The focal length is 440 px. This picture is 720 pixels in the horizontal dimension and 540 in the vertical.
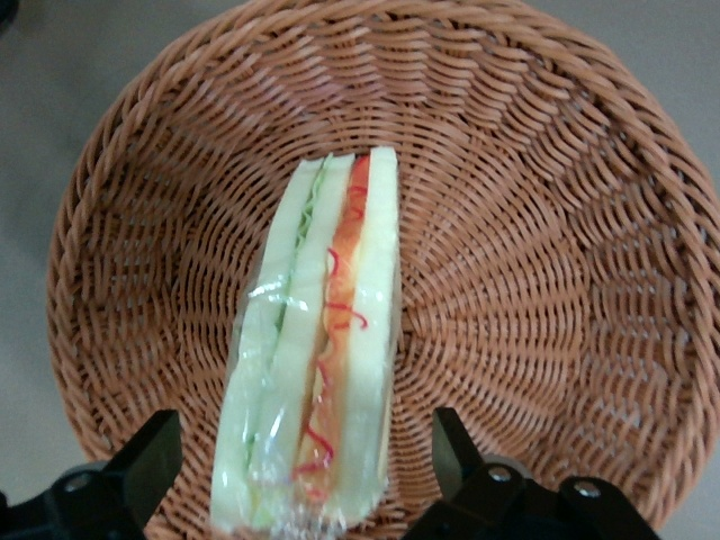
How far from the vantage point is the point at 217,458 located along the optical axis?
0.128 m

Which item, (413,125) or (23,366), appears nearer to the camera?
(413,125)

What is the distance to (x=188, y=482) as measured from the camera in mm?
230

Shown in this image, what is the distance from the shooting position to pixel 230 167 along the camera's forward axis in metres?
0.220

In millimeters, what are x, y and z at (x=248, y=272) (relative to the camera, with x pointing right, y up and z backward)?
(-59, 2, -226)

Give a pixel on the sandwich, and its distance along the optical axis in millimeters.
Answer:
[320,360], 139 millimeters

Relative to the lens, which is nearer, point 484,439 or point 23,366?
point 484,439

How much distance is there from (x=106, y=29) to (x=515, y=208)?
0.232 meters

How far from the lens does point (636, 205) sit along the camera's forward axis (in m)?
0.177

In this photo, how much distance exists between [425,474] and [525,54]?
0.207 metres

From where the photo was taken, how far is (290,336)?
144mm

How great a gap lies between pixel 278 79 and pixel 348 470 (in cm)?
16.2

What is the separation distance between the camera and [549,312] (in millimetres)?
214

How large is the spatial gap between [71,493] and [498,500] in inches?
3.82

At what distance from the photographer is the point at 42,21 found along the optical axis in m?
0.232

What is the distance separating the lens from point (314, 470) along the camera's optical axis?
0.400 feet

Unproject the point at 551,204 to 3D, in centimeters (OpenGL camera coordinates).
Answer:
(9.1, 3.4, -20.9)
